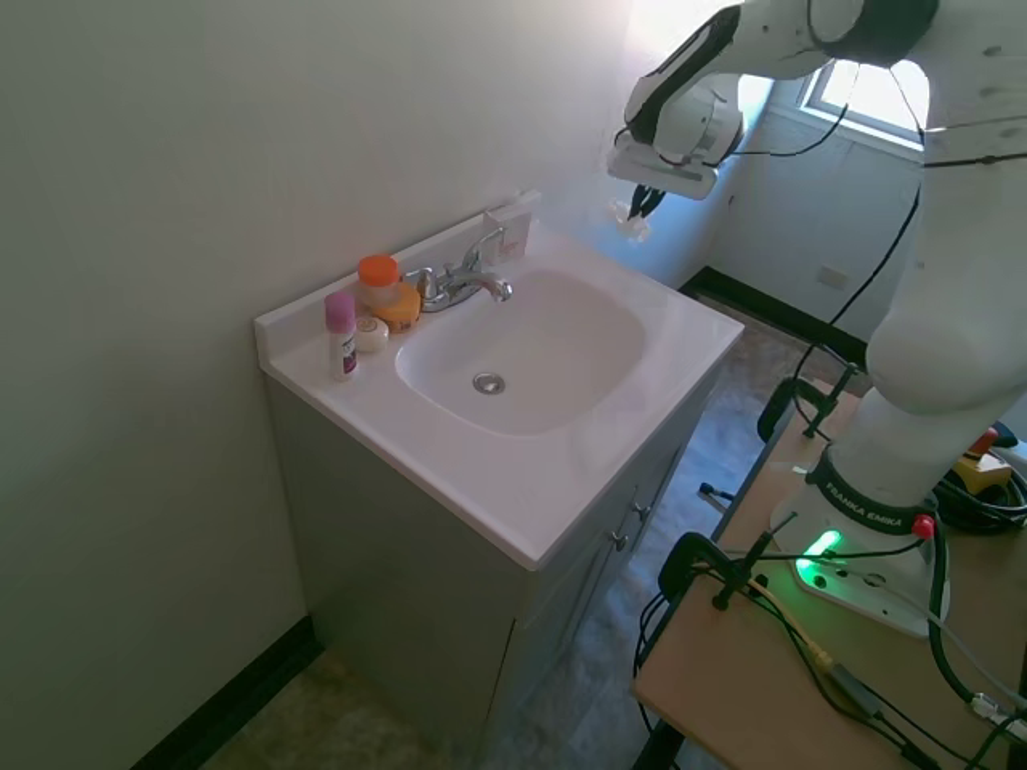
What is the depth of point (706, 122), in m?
0.923
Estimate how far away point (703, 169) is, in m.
1.099
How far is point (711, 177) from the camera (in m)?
1.114
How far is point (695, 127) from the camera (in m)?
0.924
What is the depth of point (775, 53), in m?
0.739
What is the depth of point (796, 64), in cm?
74.4
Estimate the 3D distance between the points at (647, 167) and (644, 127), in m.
0.197
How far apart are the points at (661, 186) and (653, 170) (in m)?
0.038
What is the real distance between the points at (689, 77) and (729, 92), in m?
0.147
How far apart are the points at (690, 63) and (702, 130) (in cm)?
13.2
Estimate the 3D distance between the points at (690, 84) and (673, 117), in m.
0.079
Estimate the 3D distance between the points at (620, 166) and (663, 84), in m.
0.246
